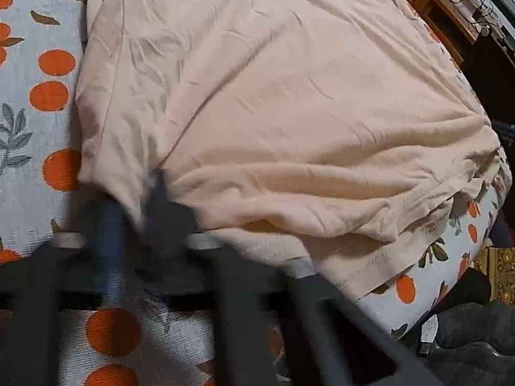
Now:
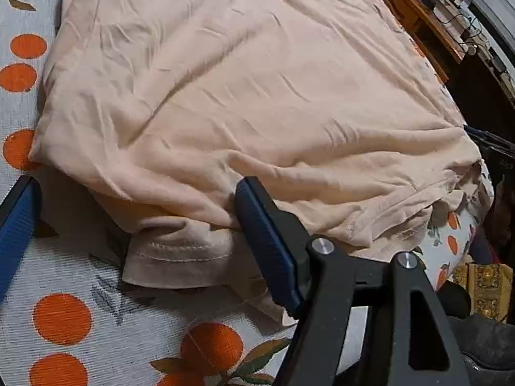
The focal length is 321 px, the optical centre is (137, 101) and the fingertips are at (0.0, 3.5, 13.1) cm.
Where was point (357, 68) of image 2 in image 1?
[377, 61]
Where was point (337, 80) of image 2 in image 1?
[360, 76]
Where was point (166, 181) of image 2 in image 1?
[207, 195]
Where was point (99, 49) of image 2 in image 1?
[131, 64]
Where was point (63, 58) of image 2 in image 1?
[98, 77]
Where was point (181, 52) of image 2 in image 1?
[210, 60]
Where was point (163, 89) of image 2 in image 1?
[194, 104]
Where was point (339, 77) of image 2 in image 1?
[361, 73]
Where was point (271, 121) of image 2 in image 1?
[301, 124]
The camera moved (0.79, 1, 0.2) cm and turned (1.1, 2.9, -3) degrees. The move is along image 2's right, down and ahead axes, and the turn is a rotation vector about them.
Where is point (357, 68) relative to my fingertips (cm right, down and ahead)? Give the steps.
In image 1: (377, 61)
Lens distortion: too large to triangulate
Depth by eye ≈ 23.0 cm
Right of the camera ≈ 19.1 cm
Down from the camera ≈ -2.9 cm
Offset = (right, down, depth) - fingertips = (19.1, -2.9, 23.0) - (0.0, 3.5, 13.1) = (19.1, -6.4, 9.9) cm
Would the fingertips close on that exact spot? no
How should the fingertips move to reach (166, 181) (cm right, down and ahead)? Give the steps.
In image 1: (207, 195)
Lens distortion: too large to triangulate
Depth by eye ≈ 11.0 cm
Right of the camera = (x - centre x) · depth / focal length = (166 - 137) · 11.0 / 321 = 1.0 cm
Down from the camera = (y - centre y) · depth / focal length = (181 - 101) · 11.0 / 321 = 2.7 cm
Offset = (right, down, depth) - fingertips = (1.0, 2.7, 11.0) - (0.0, 3.5, 13.1) = (1.0, -0.8, -2.1) cm
Would the fingertips close on that exact spot? maybe
